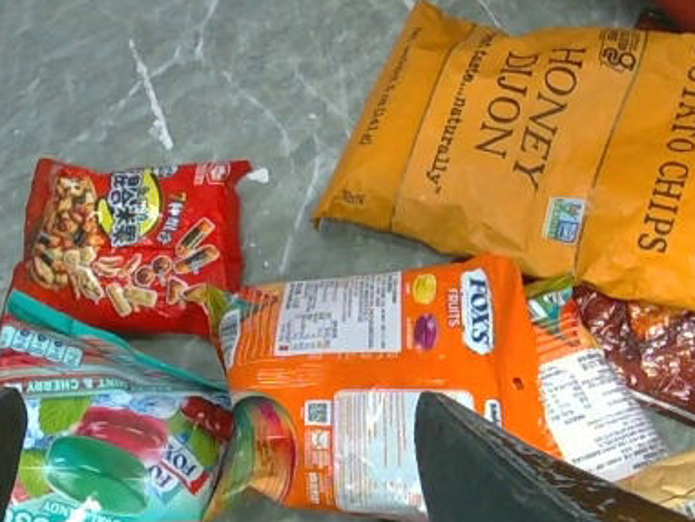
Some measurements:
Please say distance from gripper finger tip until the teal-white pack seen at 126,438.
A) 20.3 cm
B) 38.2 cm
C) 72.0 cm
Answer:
A)
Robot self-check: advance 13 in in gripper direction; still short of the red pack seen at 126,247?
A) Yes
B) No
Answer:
B)
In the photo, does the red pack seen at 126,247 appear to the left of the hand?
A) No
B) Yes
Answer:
B)
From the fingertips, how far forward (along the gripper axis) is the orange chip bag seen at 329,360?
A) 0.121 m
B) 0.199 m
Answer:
A)
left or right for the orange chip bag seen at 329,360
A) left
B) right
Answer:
B)
